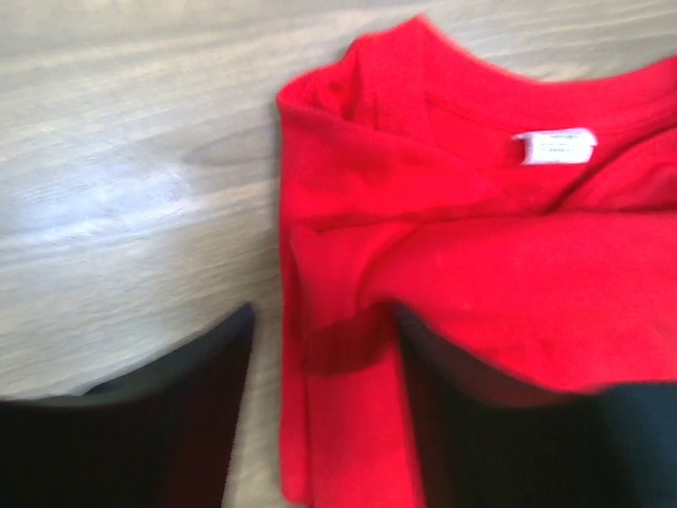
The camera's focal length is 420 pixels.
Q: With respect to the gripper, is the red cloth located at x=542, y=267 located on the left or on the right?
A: Right.
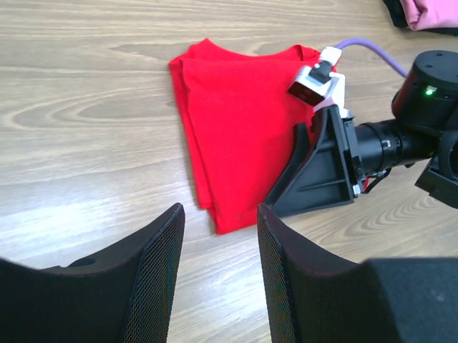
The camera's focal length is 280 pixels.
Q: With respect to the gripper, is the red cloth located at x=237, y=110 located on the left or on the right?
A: Right.
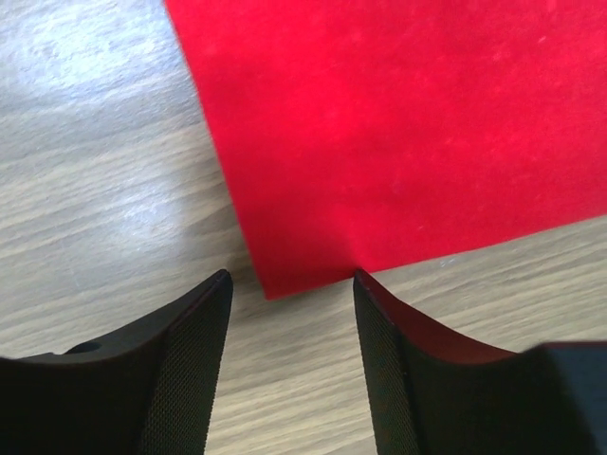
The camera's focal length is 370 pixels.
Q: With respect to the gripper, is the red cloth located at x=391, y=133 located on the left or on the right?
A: Right.
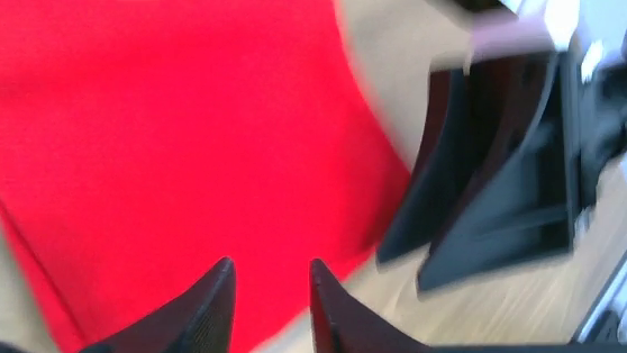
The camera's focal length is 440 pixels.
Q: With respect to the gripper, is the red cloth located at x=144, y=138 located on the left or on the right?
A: Left.
